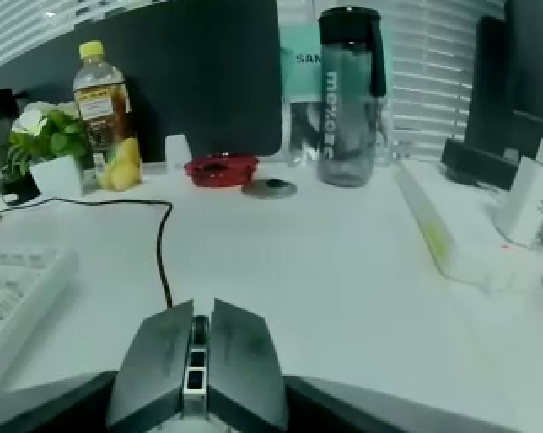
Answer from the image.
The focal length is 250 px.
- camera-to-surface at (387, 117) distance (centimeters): 37
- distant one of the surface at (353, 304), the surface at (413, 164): surface at (413, 164)
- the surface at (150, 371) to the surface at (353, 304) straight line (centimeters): 12
